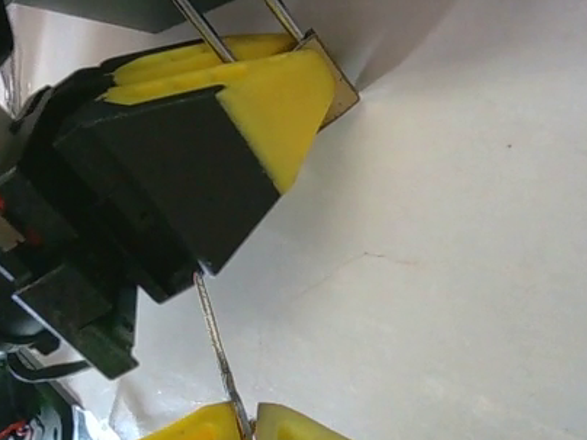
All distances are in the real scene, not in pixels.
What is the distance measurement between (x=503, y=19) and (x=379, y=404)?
11.6 cm

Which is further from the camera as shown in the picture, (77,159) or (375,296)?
(375,296)

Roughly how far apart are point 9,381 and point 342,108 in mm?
349

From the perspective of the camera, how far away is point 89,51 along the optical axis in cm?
33.3

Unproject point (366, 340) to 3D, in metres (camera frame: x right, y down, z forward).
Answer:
(0.023, 0.038, 0.184)

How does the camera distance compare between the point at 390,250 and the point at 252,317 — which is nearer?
the point at 390,250

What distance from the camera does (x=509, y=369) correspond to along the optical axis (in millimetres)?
151

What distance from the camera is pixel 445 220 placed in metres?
0.16

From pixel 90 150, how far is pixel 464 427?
125 mm

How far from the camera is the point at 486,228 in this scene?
15.5 cm

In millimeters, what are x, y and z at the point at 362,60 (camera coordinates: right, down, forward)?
(22, -51, 185)

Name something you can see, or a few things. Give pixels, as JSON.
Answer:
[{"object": "thin key", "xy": [218, 352]}]

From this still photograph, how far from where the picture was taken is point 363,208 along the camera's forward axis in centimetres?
18.4

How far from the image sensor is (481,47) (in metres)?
0.16

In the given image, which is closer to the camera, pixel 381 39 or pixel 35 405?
pixel 381 39

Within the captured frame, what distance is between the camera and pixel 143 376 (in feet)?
0.95

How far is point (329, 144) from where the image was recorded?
19.5cm

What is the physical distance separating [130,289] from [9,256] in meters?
0.04
